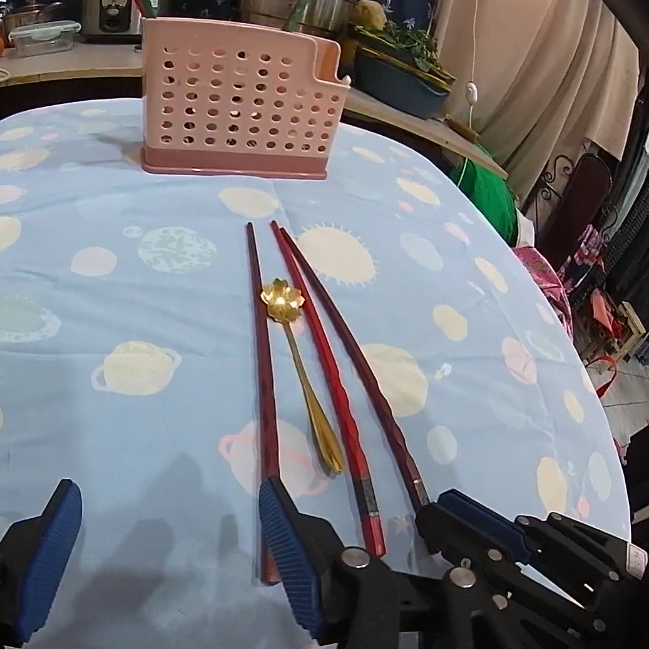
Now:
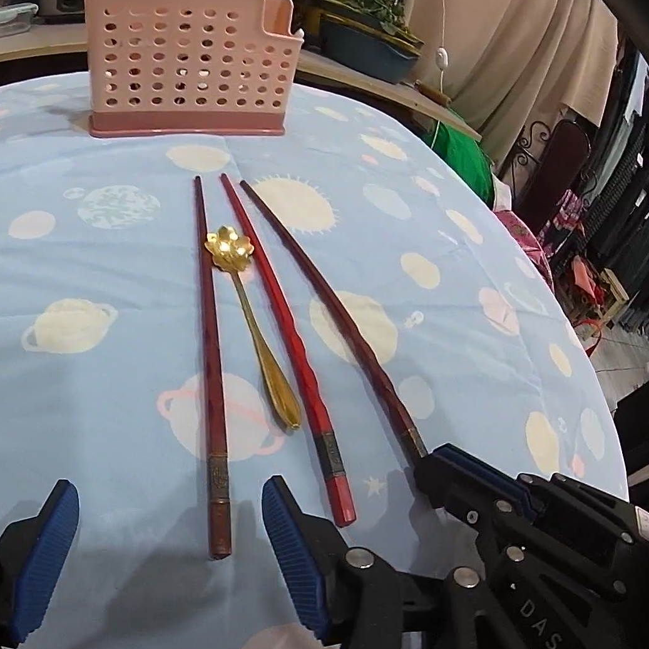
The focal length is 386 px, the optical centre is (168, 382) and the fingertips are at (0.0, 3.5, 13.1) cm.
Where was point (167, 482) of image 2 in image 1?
[225, 517]
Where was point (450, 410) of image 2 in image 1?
[470, 458]
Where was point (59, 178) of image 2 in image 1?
[117, 214]
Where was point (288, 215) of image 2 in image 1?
[333, 266]
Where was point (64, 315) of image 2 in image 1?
[131, 357]
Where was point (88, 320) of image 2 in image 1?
[154, 364]
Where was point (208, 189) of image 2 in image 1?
[260, 237]
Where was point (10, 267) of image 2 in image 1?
[74, 304]
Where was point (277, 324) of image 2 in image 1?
[324, 375]
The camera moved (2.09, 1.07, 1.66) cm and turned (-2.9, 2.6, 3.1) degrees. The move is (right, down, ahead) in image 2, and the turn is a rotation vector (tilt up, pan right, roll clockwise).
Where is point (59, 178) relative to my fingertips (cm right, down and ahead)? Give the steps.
In image 1: (117, 214)
Lens distortion: too large to triangulate
Depth ≈ 24.2 cm
Right of the camera ≈ -7.8 cm
Down from the camera ≈ -14.8 cm
Offset = (right, down, depth) - fingertips = (-7.8, -14.8, 24.2) - (0.0, 3.5, 13.1) = (-7.8, -18.3, 11.1) cm
Between the fingers? no
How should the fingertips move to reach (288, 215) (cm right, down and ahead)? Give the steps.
In image 1: (333, 266)
Lens distortion: too large to triangulate
Depth ≈ 23.2 cm
Right of the camera ≈ 8.1 cm
Down from the camera ≈ -11.2 cm
Offset = (right, down, depth) - fingertips = (8.1, -11.2, 23.2) - (0.0, 3.5, 13.1) = (8.1, -14.7, 10.1) cm
Between the fingers? no
